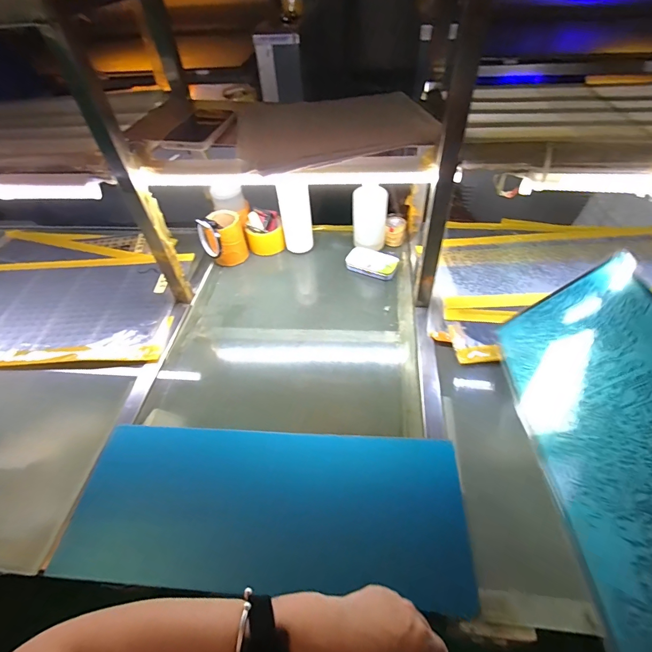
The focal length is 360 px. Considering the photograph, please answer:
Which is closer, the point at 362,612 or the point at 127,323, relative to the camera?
the point at 362,612

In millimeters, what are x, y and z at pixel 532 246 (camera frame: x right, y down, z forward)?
(475, -183, 838)

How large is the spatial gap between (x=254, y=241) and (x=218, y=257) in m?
0.092

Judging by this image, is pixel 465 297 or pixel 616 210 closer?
pixel 465 297

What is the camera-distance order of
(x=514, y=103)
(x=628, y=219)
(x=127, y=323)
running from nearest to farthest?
(x=514, y=103) → (x=127, y=323) → (x=628, y=219)

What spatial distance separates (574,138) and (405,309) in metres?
0.373

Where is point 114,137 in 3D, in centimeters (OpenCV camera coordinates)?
(-31.8, -28.2, 54.5)

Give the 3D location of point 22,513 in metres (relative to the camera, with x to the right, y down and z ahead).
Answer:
(-0.436, 0.269, 0.523)

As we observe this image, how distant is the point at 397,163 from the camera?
0.568 meters

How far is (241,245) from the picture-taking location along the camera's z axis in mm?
848

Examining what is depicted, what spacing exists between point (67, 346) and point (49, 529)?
12.76 inches

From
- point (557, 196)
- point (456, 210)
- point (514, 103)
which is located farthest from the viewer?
point (456, 210)

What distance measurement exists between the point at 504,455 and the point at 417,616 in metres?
0.560

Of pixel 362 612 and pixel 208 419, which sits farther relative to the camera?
pixel 208 419

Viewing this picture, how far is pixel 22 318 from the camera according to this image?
0.744 m

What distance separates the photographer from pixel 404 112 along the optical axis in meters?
0.615

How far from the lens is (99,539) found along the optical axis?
49.3 centimetres

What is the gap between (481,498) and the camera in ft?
2.696

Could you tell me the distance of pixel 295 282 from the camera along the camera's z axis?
0.934 m

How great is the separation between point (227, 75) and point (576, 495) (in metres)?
1.748

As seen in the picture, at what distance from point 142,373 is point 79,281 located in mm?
332

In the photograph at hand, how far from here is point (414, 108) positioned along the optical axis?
61.3cm

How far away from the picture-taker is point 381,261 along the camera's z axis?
80.9 centimetres
